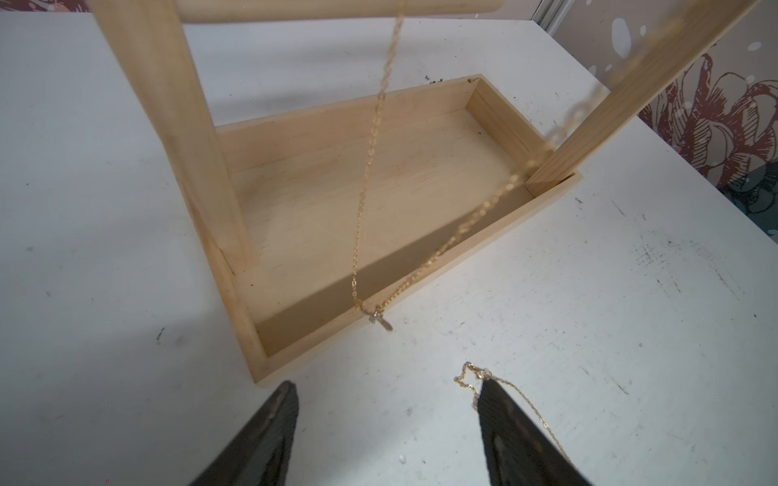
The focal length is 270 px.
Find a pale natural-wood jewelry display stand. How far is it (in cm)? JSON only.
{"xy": [268, 176], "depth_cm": 21.4}
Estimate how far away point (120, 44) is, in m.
0.06
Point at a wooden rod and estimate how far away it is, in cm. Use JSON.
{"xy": [709, 17], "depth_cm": 15.5}
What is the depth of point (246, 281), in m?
0.17
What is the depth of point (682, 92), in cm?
43.3
